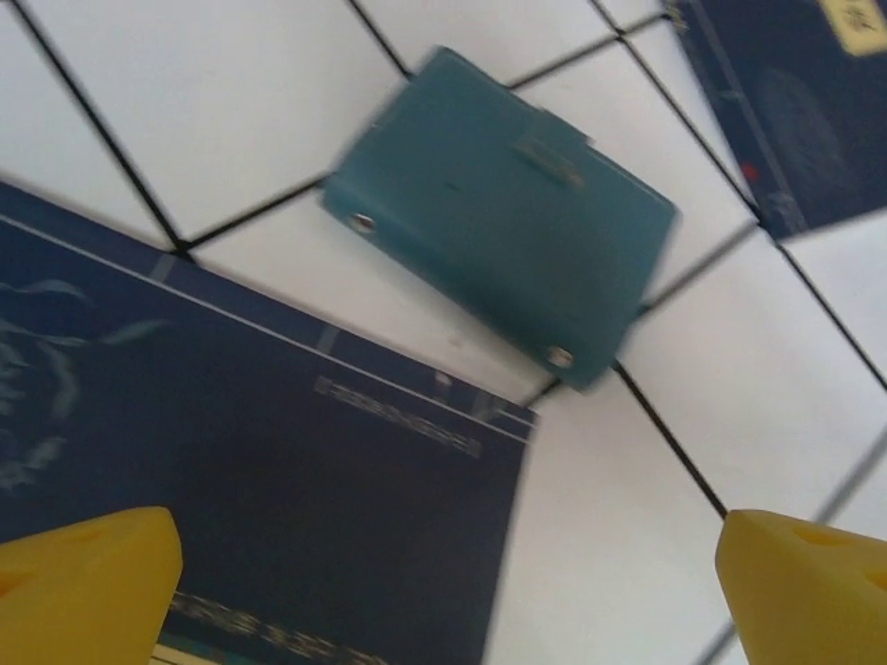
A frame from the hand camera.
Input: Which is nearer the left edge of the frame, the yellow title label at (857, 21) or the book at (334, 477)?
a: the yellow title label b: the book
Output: b
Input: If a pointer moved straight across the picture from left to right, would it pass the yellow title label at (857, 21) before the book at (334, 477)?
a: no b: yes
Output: a
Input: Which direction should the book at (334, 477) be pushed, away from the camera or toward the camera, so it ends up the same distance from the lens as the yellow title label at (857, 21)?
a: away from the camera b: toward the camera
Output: a
